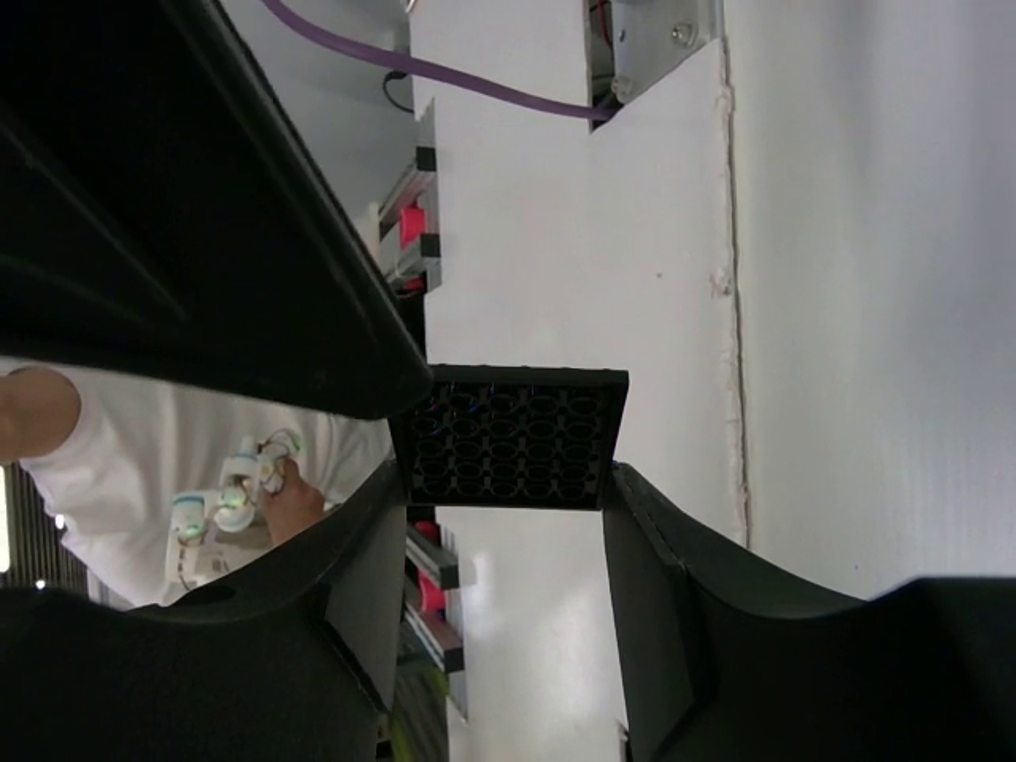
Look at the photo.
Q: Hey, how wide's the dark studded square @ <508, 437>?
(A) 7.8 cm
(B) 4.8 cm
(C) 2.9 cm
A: (B)
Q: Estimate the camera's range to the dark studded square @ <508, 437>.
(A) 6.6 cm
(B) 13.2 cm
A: (B)
